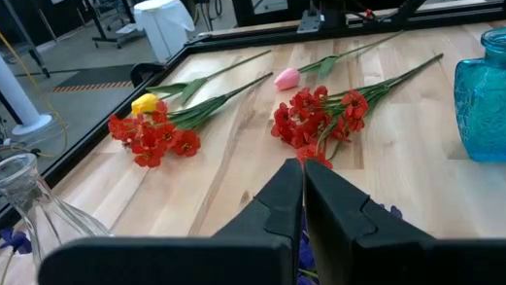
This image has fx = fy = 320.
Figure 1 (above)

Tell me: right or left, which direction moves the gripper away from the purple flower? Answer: right
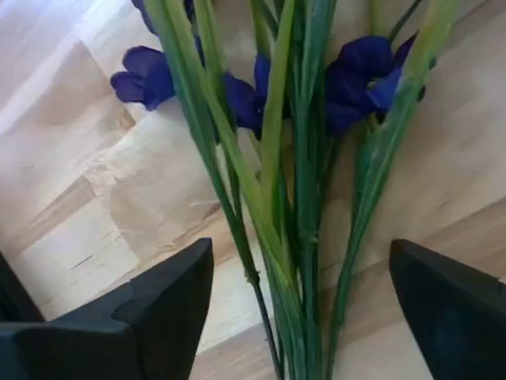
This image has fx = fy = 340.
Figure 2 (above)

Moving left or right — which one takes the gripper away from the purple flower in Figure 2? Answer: left
